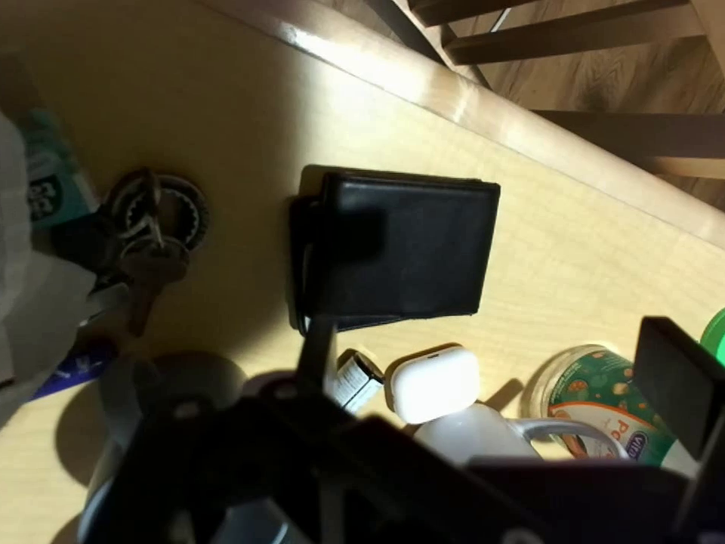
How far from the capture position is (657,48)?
1214 mm

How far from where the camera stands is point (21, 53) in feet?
0.776

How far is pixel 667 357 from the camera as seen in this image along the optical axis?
0.138 metres

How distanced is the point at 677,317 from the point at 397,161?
0.905ft

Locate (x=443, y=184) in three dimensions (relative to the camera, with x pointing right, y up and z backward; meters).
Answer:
(0.044, 0.047, -0.298)

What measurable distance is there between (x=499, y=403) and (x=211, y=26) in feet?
1.008

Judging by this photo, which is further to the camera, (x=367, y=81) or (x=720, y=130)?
(x=720, y=130)

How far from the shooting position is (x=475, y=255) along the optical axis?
1.045ft

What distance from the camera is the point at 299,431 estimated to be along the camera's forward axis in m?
0.102

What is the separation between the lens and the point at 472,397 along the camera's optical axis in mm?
366

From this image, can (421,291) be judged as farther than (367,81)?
Yes

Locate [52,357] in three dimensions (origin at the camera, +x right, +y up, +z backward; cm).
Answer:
(-13.3, -3.7, -24.4)

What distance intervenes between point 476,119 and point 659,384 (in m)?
0.205

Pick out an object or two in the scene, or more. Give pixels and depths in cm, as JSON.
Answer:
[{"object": "small marker", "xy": [356, 382], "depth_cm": 33.1}, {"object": "black leather wallet", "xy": [406, 246], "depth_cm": 30.0}, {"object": "white earbud case", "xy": [434, 384], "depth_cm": 35.4}, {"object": "jar", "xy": [594, 389], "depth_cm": 36.4}, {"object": "white mug", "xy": [475, 434], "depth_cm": 35.1}]

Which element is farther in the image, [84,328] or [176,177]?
[84,328]

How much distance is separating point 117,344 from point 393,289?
151mm

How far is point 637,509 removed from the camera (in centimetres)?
8.4

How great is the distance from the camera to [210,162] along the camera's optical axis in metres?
0.278
